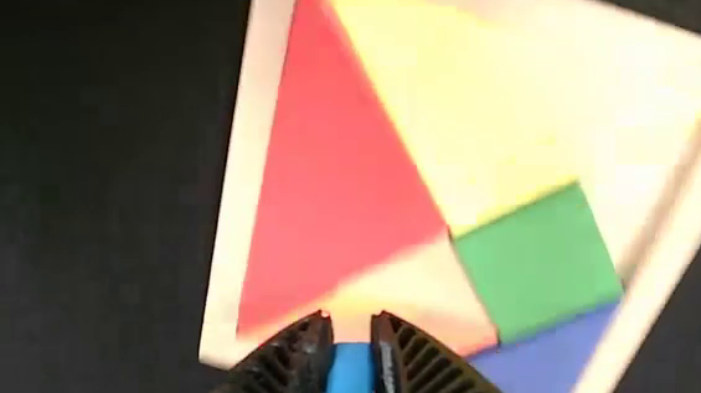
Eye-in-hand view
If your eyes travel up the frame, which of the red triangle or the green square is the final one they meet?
the red triangle
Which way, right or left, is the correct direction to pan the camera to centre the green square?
right
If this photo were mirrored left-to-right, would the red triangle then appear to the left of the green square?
no
